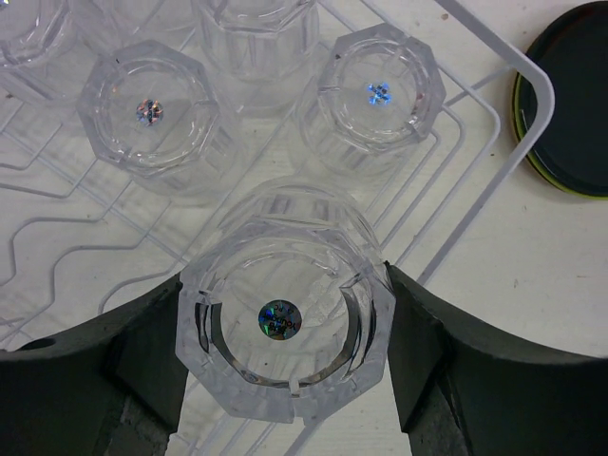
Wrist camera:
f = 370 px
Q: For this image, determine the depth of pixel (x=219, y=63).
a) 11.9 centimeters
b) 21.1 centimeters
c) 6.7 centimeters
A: b
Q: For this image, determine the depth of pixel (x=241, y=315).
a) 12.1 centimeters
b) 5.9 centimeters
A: a
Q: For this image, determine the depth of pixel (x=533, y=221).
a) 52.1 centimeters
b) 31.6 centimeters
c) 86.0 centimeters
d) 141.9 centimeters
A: b
